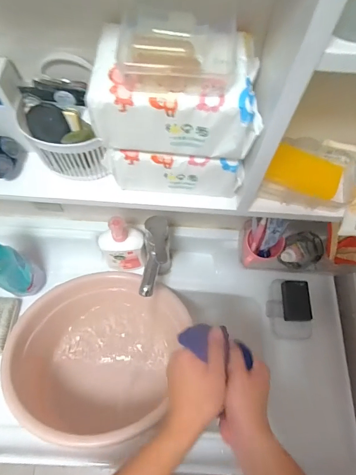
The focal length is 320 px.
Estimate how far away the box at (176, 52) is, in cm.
28.4
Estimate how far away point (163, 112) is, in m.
0.276
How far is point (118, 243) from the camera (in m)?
0.666
